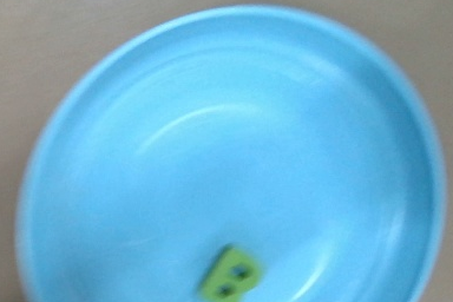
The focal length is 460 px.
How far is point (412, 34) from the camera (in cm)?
22.1
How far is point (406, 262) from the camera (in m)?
0.231
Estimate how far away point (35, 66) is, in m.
0.202
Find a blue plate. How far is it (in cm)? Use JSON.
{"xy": [136, 117], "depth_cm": 20.8}
